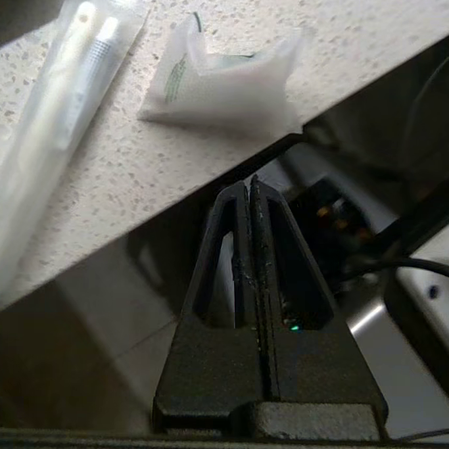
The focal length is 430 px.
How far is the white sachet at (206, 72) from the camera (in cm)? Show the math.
Physical size: about 7.5 cm
Endpoints: (159, 66), (286, 84)
Apparent size = sqrt((286 - 159)^2 + (84 - 66)^2) = 128 px
Distance from the camera = focal length * physical size / apparent size = 430 * 7.5 / 128 = 25.2 cm
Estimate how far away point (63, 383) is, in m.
1.061
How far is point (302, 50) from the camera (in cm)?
25.8
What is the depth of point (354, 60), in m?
0.267
